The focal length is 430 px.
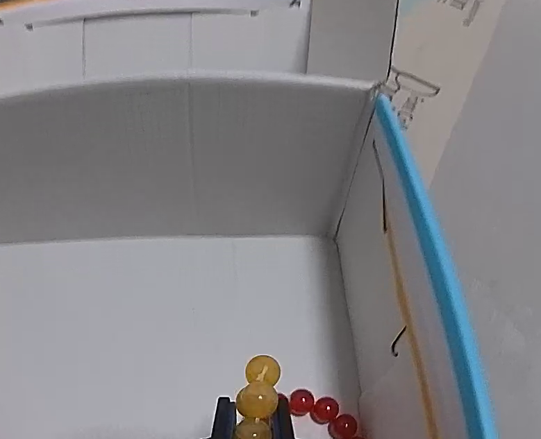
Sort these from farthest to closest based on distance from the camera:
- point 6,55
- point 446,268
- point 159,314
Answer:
1. point 6,55
2. point 159,314
3. point 446,268

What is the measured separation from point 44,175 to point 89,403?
0.135m

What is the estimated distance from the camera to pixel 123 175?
0.236 m

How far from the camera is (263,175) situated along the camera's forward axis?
0.245 metres

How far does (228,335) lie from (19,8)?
401 mm

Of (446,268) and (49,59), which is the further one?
(49,59)

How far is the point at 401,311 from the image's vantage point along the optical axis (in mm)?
169

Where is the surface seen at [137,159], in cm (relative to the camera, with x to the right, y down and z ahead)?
(-7.3, -3.5, 22.9)

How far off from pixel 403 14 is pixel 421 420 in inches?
26.81

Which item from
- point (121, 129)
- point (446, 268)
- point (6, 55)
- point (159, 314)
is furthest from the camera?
point (6, 55)

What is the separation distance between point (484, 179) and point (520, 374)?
193mm

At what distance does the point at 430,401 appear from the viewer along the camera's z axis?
13.5 cm

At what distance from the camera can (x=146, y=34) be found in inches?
15.32

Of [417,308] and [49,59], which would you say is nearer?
[417,308]

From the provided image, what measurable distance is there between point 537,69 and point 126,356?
28.95 inches

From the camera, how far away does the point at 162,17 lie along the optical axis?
1.267 ft

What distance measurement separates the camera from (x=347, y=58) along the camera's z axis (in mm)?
271

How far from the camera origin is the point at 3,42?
36.5 centimetres

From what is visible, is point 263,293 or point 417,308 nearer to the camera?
point 417,308

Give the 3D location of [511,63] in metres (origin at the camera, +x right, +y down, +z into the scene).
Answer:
(0.385, -0.274, 0.587)

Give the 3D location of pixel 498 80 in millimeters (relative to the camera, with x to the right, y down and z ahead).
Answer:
(322, -214, 531)

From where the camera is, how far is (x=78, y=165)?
22.5cm

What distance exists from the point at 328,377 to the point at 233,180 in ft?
0.407
